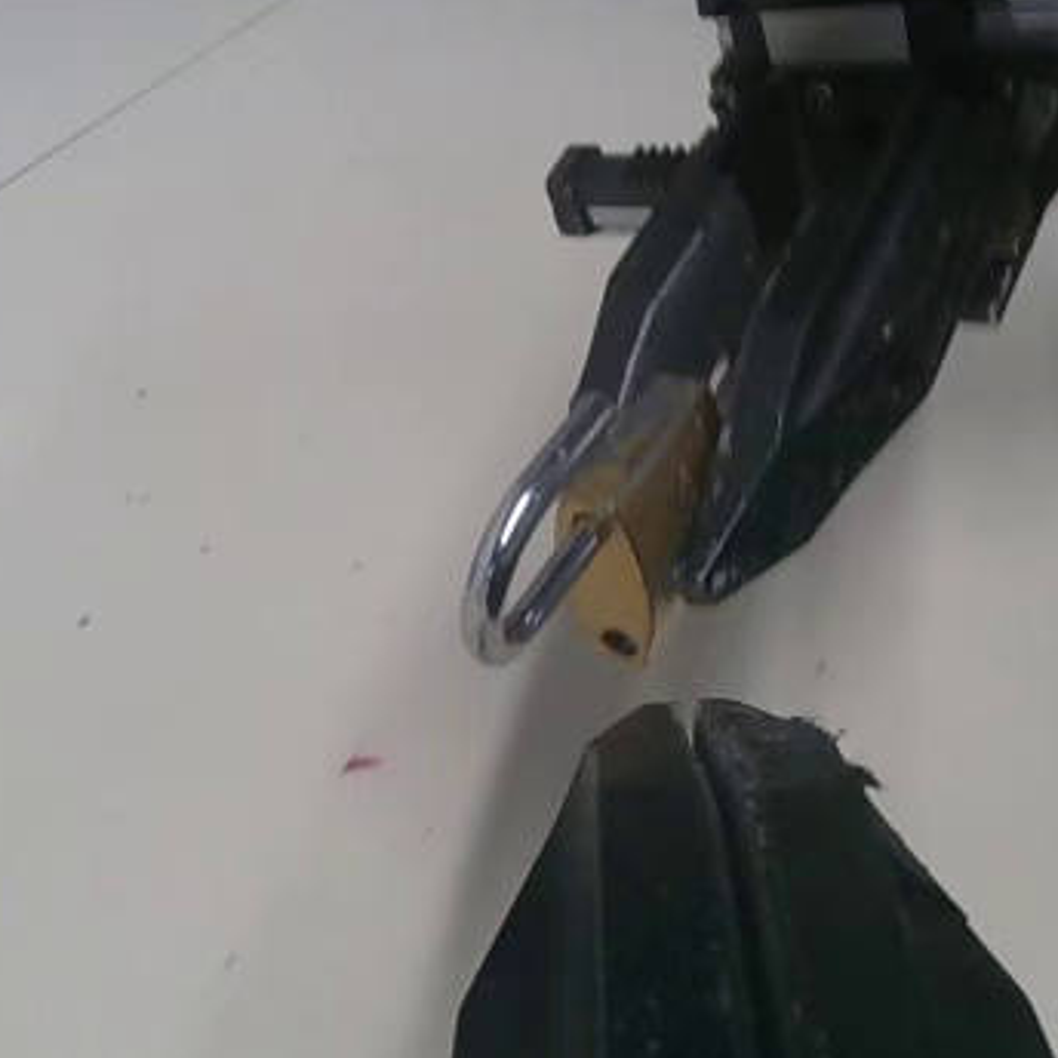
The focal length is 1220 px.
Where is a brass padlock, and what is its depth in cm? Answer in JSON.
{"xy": [638, 490], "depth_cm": 12.4}
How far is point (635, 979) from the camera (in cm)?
6.5
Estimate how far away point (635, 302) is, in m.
0.149
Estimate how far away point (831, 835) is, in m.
0.074
